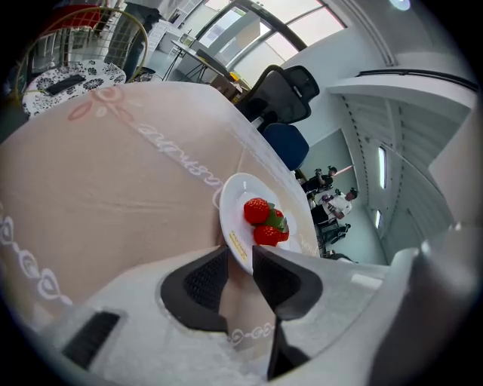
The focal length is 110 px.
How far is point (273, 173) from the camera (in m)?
0.31
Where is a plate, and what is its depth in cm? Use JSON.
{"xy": [242, 187], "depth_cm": 16.7}
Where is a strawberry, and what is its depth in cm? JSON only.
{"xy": [255, 208], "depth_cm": 12.8}
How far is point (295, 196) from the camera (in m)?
0.38
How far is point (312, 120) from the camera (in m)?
2.62
